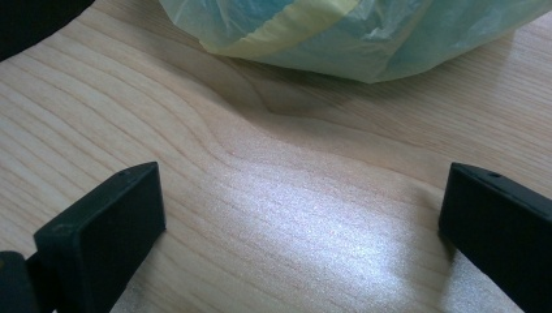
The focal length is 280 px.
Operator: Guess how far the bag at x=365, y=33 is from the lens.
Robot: 8.8 cm
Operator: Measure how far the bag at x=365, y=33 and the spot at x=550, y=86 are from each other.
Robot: 9.7 cm
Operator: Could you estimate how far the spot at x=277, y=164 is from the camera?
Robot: 10.6 cm
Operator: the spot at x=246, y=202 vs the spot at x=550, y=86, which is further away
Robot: the spot at x=550, y=86
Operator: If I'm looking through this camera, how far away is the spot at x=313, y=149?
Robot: 10.9 cm
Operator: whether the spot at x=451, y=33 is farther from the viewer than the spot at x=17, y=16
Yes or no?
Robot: no
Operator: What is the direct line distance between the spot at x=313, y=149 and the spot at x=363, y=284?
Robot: 5.0 cm
